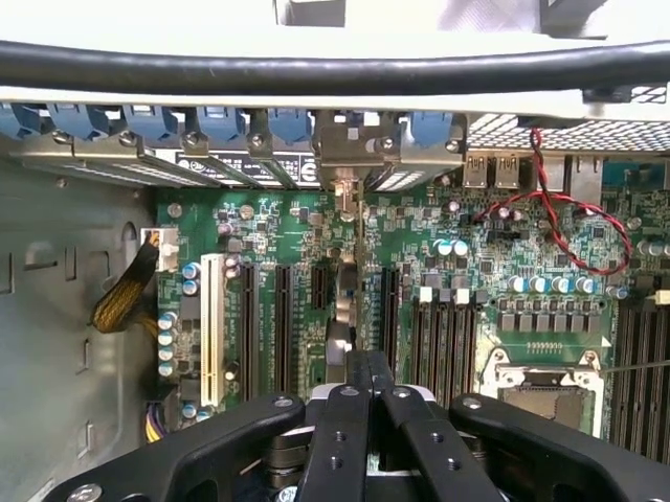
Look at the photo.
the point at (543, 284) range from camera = 237 mm
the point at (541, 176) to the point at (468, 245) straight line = 56 mm
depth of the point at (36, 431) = 155 mm
